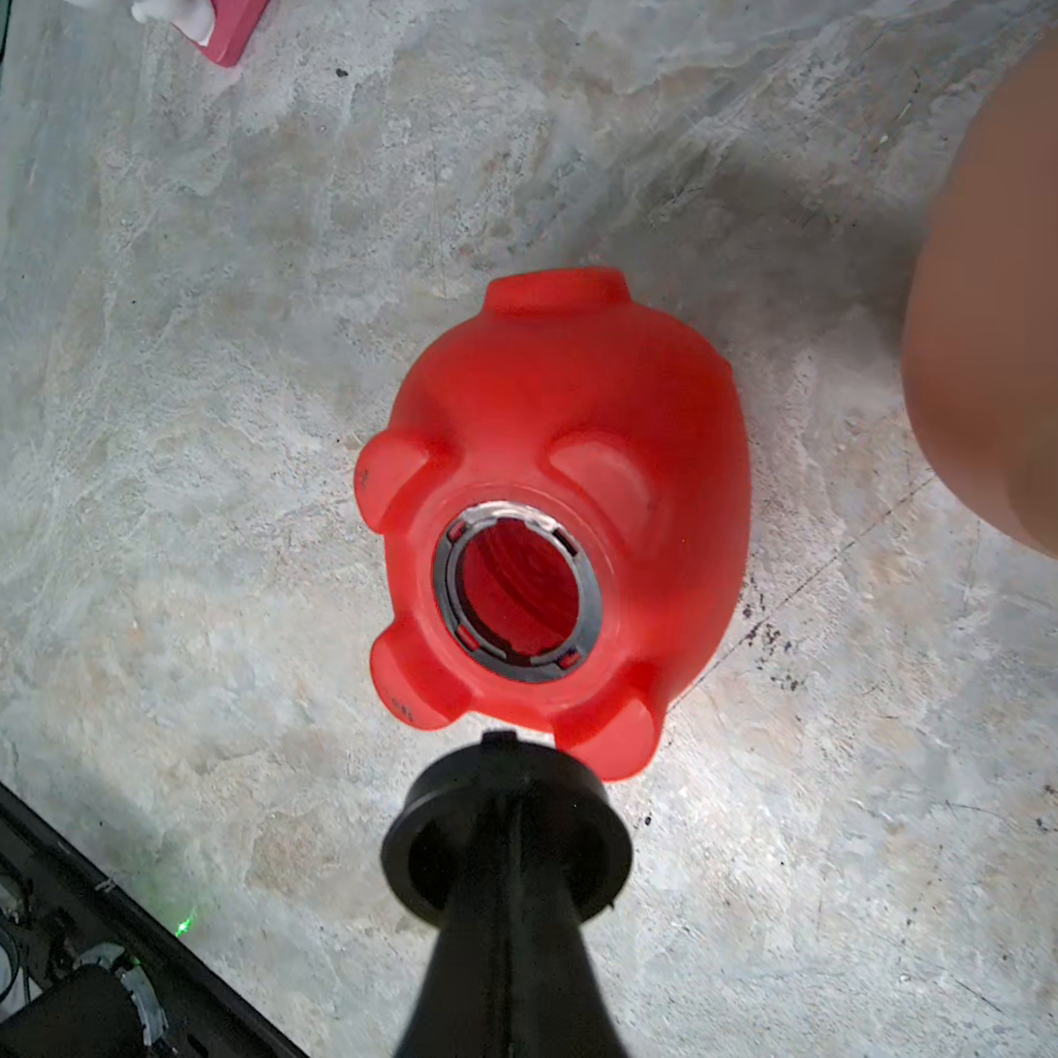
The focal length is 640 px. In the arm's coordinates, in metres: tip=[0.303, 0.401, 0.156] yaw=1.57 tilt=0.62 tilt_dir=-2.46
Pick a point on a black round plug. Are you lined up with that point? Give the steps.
Black round plug: pixel (426, 848)
Going straight down, the gripper lands at: (599, 722)
Offset right in the picture ≈ -0.007 m
Offset up in the picture ≈ 0.002 m
Picture right, in the arm's axes = (cos(yaw), sin(yaw)) = (cos(1.57), sin(1.57)) = (0.001, 1.000)
Picture up, in the arm's axes = (-sin(yaw), cos(yaw)) = (-1.000, 0.001)
Move = offset right × picture right + offset up × picture up = -0.007 × (0.001, 1.000) + 0.002 × (-1.000, 0.001) = (-0.002, -0.007) m
Target = tip + move = (0.303, 0.401) + (-0.002, -0.007) = (0.301, 0.394) m
Distance to move = √((-0.002)² + (-0.007)²) = 0.007 m
Lined up (within 0.02 m)? 0.007 < 0.02, so yes
